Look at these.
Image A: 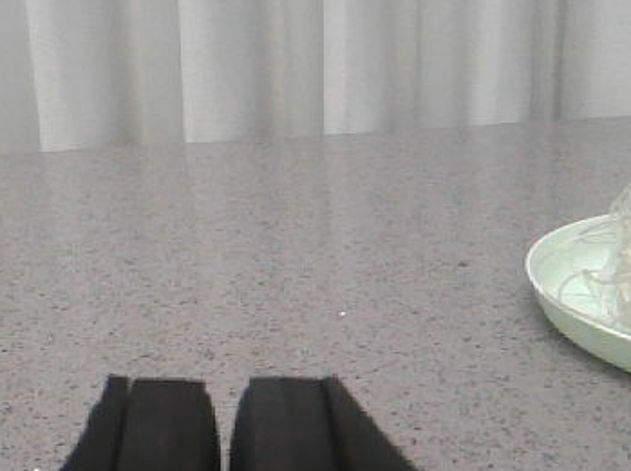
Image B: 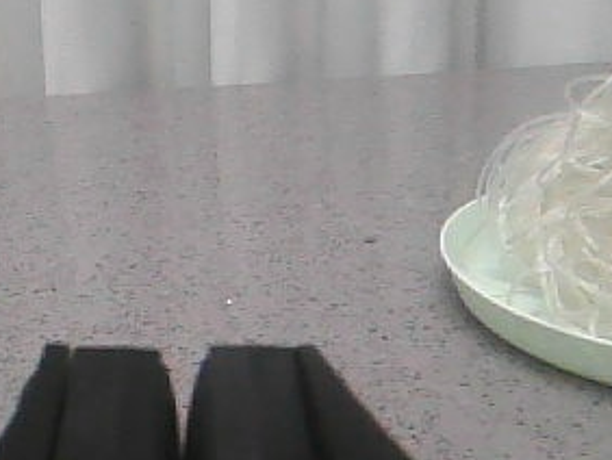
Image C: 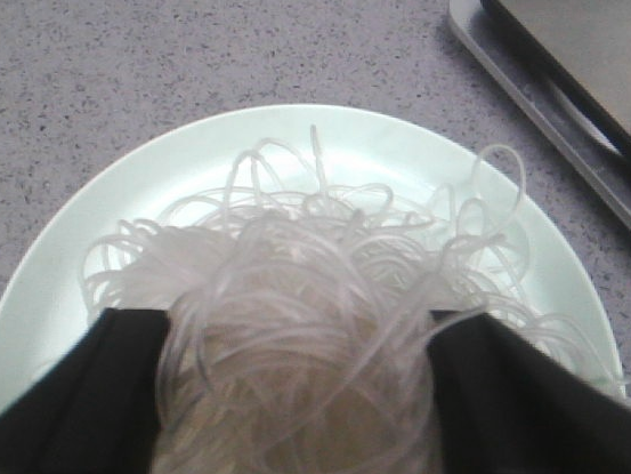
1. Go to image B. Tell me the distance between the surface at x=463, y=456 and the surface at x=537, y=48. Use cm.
About 56.8 cm.
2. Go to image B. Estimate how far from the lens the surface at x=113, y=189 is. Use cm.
About 56.7 cm.
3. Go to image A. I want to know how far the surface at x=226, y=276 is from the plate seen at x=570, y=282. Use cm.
About 17.3 cm.
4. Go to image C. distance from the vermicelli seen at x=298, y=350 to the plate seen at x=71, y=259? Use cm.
About 11.0 cm.
